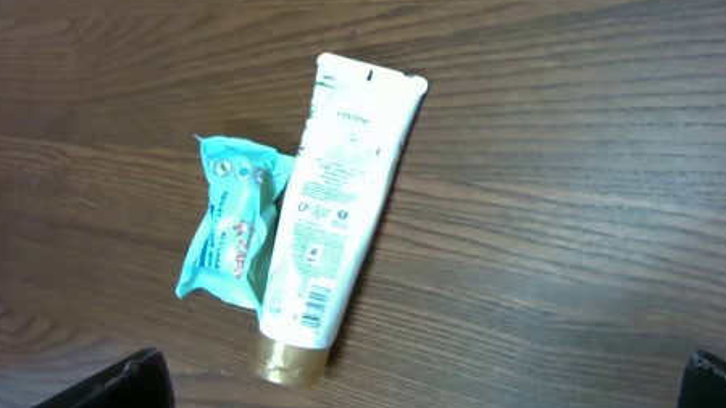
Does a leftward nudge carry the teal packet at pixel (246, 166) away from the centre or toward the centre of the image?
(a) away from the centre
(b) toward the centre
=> (a)
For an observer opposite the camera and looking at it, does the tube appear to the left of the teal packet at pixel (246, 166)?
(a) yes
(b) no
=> (a)
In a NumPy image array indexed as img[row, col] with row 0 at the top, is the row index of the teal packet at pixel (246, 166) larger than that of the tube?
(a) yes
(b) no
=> (a)
